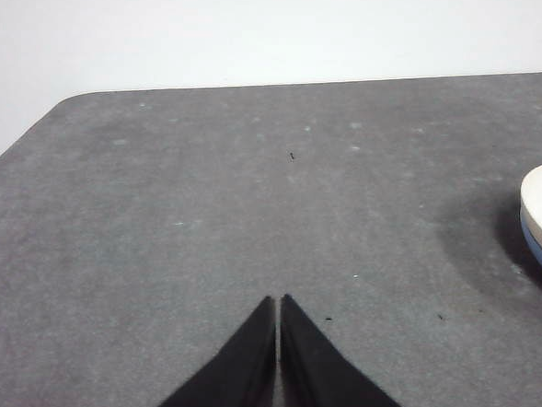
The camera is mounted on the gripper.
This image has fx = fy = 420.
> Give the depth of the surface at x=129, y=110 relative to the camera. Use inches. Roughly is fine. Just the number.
24
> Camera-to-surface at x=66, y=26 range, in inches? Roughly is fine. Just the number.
25
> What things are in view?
A dark tabletop, part of a round white and blue object, a pale background and the dark gripper fingers.
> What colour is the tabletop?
Dark grey
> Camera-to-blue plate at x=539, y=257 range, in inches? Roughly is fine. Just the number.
11
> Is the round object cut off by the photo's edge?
Yes, only part of it shows at the right edge.
